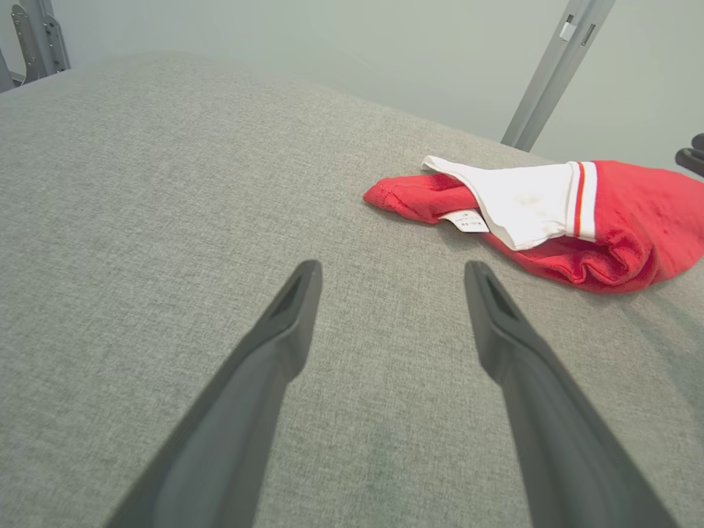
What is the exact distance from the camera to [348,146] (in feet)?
0.999

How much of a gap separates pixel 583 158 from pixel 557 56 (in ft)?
0.718

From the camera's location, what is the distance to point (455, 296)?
0.208 meters

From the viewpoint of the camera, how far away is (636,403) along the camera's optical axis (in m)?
0.181

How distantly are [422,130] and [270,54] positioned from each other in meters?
0.481

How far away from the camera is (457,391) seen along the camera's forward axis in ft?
0.561

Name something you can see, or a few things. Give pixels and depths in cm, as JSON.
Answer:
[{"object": "garment", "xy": [617, 221], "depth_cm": 21.5}]

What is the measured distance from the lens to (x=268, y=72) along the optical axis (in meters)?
0.415

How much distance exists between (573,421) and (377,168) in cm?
25.3

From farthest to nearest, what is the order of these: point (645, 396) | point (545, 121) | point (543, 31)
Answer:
point (545, 121) > point (543, 31) > point (645, 396)

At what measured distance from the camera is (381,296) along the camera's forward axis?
19.9cm

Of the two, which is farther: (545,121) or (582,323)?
(545,121)

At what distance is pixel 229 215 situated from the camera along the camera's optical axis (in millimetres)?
221

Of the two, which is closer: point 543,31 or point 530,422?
point 530,422

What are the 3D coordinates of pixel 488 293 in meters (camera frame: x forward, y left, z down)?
(0.088, -0.035, 0.007)

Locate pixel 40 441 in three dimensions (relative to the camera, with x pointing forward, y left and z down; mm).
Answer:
(137, 115, 66)

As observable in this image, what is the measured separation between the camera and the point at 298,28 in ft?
2.152

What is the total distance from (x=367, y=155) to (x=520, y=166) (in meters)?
0.179
